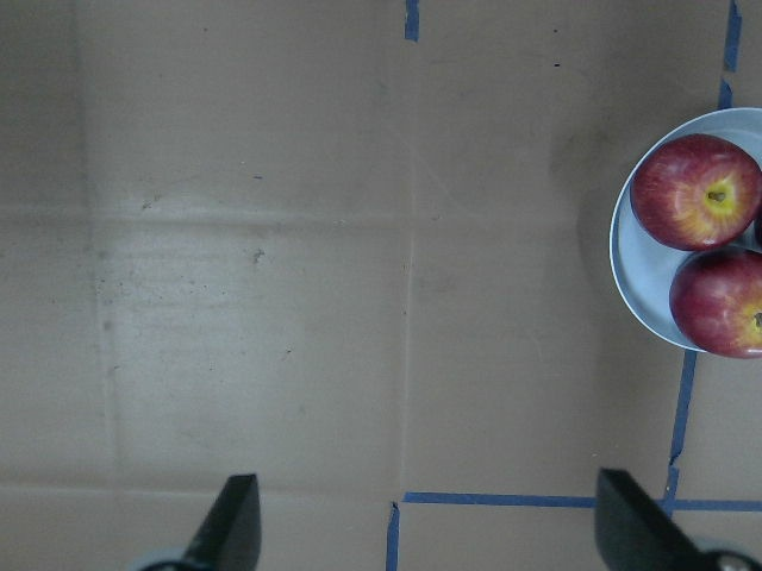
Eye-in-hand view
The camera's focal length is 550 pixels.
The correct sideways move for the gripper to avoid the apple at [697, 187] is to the left.
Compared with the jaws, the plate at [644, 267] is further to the right in the image.
